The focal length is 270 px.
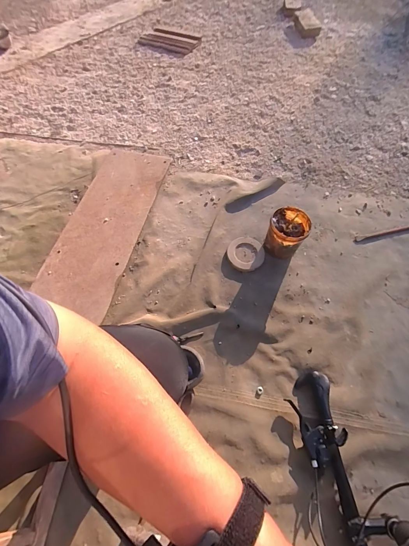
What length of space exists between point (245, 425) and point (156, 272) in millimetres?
495

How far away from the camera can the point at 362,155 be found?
1166 mm

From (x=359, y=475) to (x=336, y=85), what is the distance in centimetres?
164.3

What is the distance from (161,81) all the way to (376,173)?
3.700ft

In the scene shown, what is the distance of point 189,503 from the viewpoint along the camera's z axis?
0.606 ft

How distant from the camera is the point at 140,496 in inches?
7.51

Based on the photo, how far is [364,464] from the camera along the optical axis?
25.09 inches

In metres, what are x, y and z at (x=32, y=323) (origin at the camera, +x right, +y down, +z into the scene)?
(-0.113, 0.033, 0.179)

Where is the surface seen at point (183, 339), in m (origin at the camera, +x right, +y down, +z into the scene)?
(-0.059, 0.189, 0.768)

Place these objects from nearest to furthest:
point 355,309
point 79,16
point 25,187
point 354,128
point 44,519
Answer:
point 44,519, point 355,309, point 25,187, point 354,128, point 79,16

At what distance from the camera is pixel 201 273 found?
34.21 inches

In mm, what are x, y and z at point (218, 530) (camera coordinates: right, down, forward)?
(9, 169, 178)

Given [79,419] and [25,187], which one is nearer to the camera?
[79,419]

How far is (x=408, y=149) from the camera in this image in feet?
3.85

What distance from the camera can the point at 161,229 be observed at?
3.117 feet

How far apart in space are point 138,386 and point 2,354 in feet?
0.31

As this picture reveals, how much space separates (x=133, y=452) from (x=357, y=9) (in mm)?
2670

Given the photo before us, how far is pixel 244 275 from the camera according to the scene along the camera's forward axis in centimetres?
87.7

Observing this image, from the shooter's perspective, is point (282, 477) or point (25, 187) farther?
point (25, 187)

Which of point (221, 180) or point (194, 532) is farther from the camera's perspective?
point (221, 180)

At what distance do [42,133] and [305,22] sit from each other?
1.63 m

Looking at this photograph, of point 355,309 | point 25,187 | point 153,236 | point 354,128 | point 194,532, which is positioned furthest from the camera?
point 354,128

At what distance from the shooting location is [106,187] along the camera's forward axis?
3.342 feet
